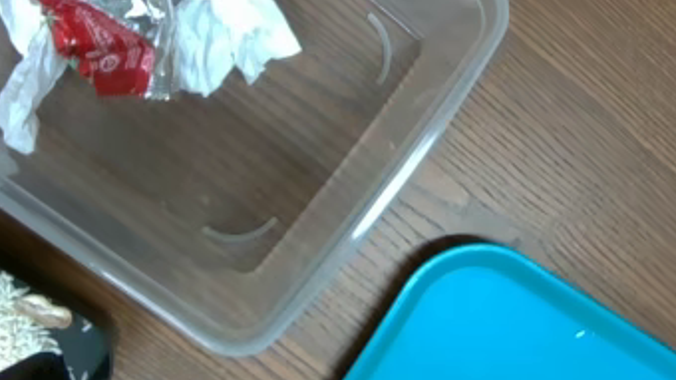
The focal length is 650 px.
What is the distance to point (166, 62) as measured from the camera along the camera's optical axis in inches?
12.04

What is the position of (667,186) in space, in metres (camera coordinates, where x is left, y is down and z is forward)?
(-0.196, -0.002, 0.371)

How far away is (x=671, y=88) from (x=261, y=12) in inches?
9.54

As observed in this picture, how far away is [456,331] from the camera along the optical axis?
35.9 centimetres

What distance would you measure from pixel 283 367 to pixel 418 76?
0.568 ft

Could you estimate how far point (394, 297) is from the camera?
1.176ft

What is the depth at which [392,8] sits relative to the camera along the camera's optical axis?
1.132 ft

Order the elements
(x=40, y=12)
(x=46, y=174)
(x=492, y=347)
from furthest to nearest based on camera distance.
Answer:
(x=492, y=347) > (x=46, y=174) > (x=40, y=12)

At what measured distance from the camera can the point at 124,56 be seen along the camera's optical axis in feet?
0.95

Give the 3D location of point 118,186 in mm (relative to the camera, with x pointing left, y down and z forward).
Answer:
(112, -2, 341)

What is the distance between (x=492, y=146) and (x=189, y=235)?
0.17m

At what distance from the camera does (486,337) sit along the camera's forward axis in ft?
1.18

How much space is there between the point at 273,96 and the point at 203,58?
1.68 inches

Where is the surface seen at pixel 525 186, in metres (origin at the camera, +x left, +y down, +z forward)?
(-0.107, -0.002, 0.362)

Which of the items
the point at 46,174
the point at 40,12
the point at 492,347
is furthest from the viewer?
the point at 492,347

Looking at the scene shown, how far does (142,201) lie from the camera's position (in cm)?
34.3

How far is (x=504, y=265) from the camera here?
1.163 feet

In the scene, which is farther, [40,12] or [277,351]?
[277,351]

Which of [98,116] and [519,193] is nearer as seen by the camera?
[98,116]

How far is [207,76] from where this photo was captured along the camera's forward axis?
12.85 inches

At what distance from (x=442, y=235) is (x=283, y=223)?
88 mm

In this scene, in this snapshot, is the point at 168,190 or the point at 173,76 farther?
the point at 168,190

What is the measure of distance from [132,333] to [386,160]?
16.0cm
